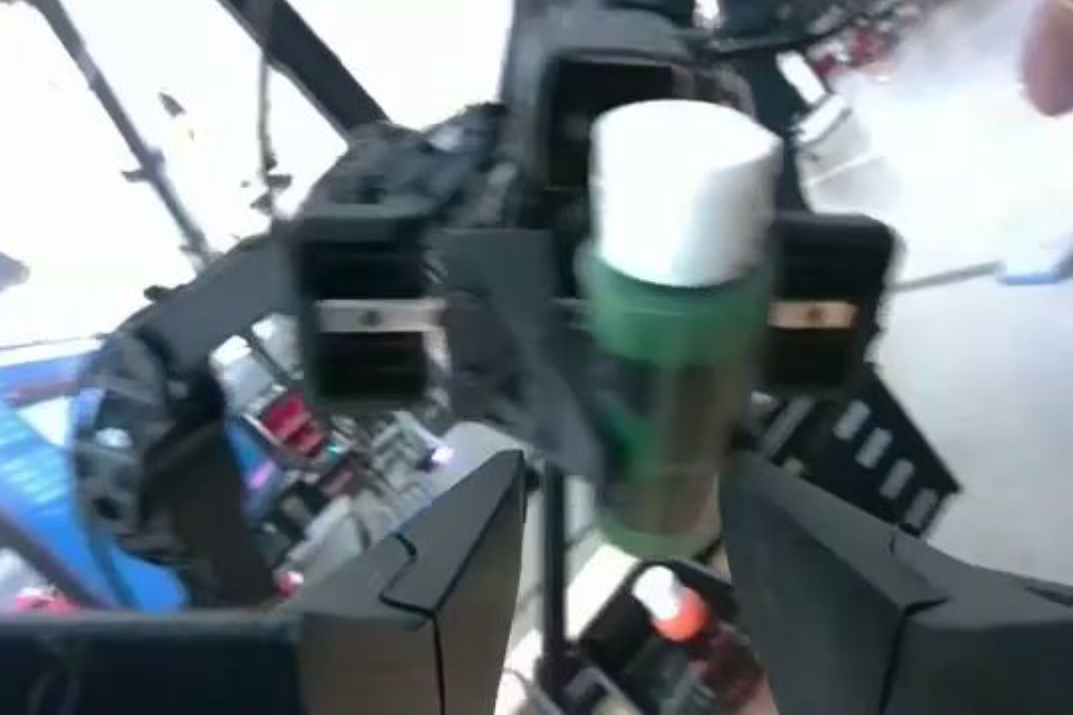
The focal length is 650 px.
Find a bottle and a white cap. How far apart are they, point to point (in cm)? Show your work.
Bottle: at (722, 648), depth ~ 42.3 cm
White cap: at (660, 592), depth ~ 42.7 cm
Difference in the image plane ~ 5.4 cm
Depth difference = 42.7 - 42.3 = 0.4 cm
Total distance = sqrt(difference in the image plane**2 + depth difference**2) = sqrt(5.4**2 + 0.4**2) = 5.4 cm
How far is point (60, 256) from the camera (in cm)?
298.1
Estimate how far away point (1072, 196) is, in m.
2.164
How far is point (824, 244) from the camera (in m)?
0.202
